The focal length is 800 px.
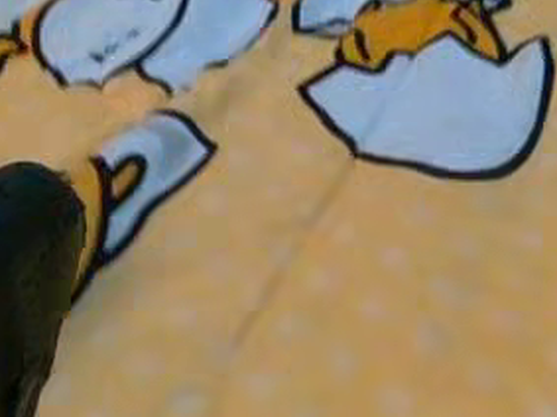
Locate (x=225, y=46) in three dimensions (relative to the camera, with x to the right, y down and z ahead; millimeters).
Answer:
(-32, -98, 479)

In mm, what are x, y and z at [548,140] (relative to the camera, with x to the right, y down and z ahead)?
(127, -32, 373)

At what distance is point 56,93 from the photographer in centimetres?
46.5

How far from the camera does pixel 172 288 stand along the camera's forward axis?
1.080 feet

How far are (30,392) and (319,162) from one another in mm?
303

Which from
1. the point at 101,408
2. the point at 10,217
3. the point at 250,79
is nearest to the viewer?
the point at 10,217

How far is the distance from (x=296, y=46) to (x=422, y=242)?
7.01 inches

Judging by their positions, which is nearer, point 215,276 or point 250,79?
point 215,276

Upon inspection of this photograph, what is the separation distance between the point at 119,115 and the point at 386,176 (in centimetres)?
15.7

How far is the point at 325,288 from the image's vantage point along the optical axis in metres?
0.321

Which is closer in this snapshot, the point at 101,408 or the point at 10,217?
the point at 10,217

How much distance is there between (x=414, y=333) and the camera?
29.9 centimetres

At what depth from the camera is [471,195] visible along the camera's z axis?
353 millimetres

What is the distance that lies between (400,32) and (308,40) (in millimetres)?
55

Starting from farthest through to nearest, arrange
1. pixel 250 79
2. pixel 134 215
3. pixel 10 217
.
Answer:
pixel 250 79 > pixel 134 215 > pixel 10 217

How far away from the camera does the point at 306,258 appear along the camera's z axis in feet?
1.099

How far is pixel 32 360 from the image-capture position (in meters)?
0.085

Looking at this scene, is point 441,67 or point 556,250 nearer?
point 556,250

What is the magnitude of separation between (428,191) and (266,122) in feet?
0.314

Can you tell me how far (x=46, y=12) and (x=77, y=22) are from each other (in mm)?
33

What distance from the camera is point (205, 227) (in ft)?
1.162

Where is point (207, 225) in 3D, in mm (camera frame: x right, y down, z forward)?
(-31, 7, 355)

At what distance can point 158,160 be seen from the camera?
1.268 feet
